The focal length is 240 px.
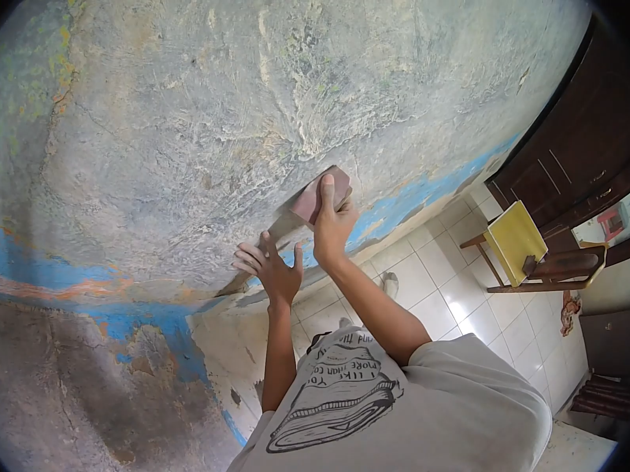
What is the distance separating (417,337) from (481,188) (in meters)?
1.854

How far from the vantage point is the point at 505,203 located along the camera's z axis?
5.086 ft

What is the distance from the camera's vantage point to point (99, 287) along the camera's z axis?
27.9 centimetres

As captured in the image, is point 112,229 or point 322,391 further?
point 322,391

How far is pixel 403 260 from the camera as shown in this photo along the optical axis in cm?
154.5

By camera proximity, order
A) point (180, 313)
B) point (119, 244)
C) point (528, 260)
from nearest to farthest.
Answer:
point (119, 244), point (180, 313), point (528, 260)

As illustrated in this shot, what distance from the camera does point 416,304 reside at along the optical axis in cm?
147.6

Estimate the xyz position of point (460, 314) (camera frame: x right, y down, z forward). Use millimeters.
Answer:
(1049, 544, 1440)

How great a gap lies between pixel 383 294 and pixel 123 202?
38.7 cm

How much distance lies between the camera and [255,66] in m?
0.159

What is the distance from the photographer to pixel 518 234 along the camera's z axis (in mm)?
1090

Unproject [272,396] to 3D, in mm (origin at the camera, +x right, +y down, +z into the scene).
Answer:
(-79, 312, 390)

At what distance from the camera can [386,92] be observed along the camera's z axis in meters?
0.267

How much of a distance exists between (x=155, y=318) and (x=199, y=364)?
185 mm

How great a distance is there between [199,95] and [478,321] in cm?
190.5

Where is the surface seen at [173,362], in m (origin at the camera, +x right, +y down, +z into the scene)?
(-0.352, 0.315, 0.469)

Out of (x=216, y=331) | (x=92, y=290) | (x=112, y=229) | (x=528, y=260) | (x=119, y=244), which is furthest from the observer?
(x=528, y=260)

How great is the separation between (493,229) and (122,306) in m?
1.652

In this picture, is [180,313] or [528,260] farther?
[528,260]

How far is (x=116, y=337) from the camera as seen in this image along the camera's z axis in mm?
346

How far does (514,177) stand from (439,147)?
1605 mm

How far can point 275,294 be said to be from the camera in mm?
490

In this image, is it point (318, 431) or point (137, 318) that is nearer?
point (318, 431)
